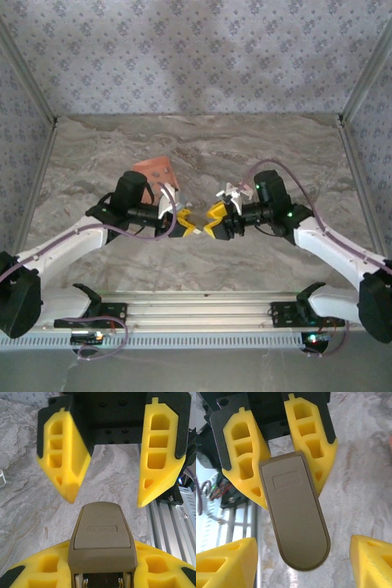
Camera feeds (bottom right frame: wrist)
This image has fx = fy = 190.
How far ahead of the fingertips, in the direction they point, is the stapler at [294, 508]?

The stapler at [294, 508]: 12 millimeters.

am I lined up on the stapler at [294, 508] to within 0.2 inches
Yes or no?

No.

